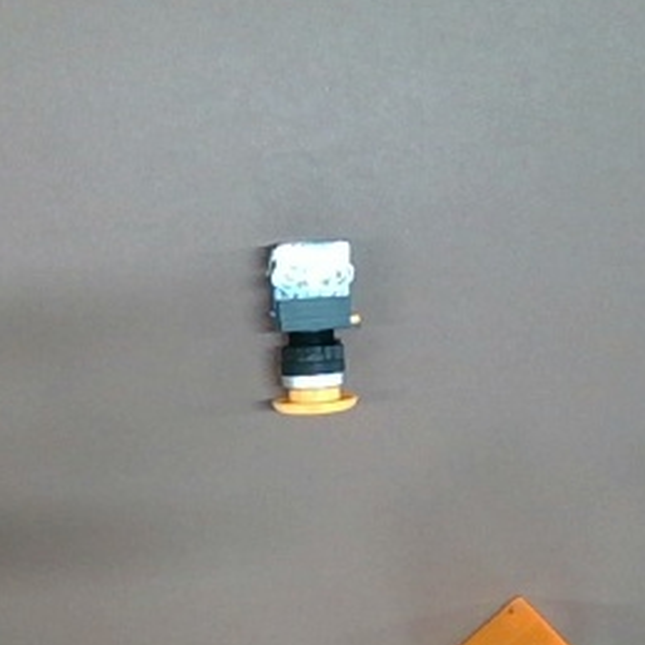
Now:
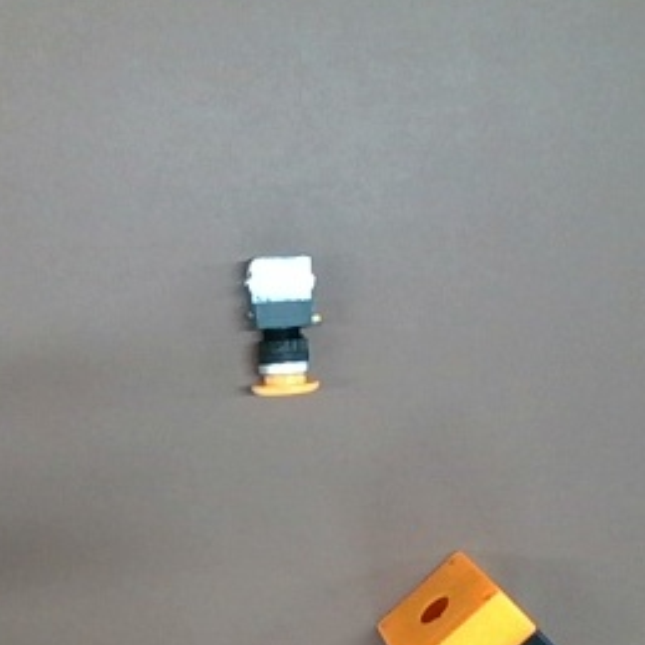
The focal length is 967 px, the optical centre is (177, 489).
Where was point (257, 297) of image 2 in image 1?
[282, 292]
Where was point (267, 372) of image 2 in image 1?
[293, 385]
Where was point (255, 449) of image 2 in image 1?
[276, 476]
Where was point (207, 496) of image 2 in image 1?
[218, 532]
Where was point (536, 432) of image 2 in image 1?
[617, 455]
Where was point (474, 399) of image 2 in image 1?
[543, 416]
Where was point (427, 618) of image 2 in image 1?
out of view
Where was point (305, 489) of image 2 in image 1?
[336, 523]
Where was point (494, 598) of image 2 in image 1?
out of view
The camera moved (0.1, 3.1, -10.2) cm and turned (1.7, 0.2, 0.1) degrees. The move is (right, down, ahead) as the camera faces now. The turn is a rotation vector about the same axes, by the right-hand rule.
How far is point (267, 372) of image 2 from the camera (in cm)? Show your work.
Same point in image 1: (293, 385)
Lens distortion: small
With the camera's turn undone = (293, 385) rotated by (-1.7, -0.2, -0.1) degrees = (289, 414)
Disparity in y = 414 - 372 = 42 px
Pixels from centre = 414 - 489 = -75 px
Depth = (focal length · move down - pixels from centre · move ahead) / disparity = (967 · 3.1 - (-75) · (-10.2)) / 42 = (2997.7 - 765) / 42 = 2232.7 / 42 = 53.2 cm
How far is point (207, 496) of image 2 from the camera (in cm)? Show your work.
Same point in image 1: (218, 532)
Lens distortion: small
With the camera's turn undone = (218, 532) rotated by (-1.7, -0.2, -0.1) degrees = (215, 561)
Disparity in y = 561 - 496 = 65 px
Pixels from centre = 561 - 489 = 72 px
Depth = (focal length · move down - pixels from centre · move ahead) / disparity = (967 · 3.1 - 72 · (-10.2)) / 65 = (2997.7 - (-734.4)) / 65 = 3732.1 / 65 = 57.4 cm
